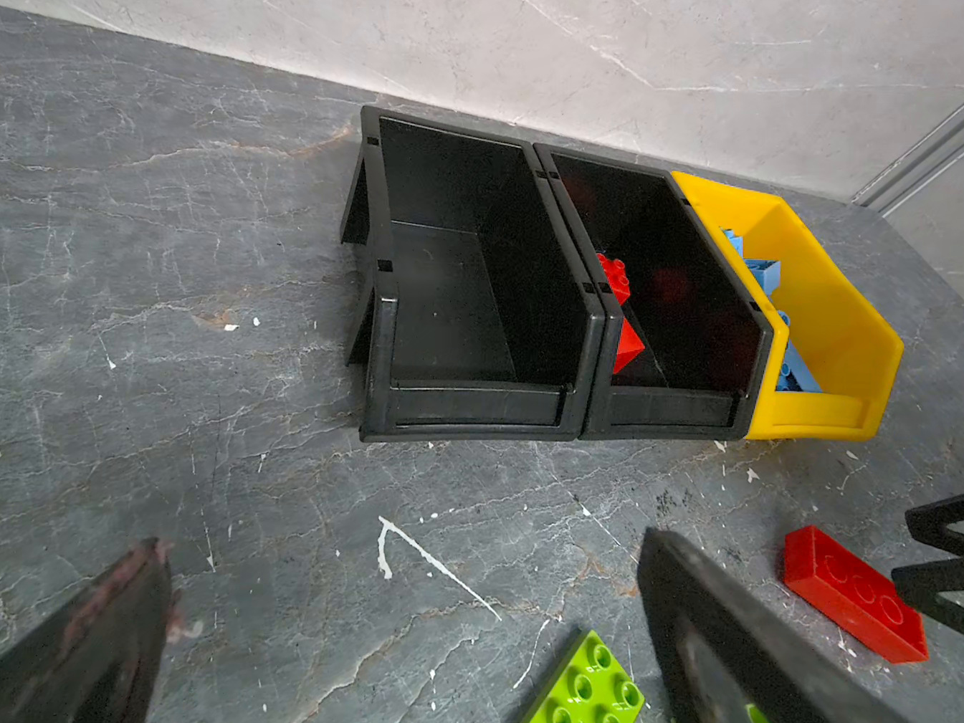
Set the gripper width for the small red studded plastic brick near (835, 581): how wide is it? [centimeters] Leave out the unit. 3.6
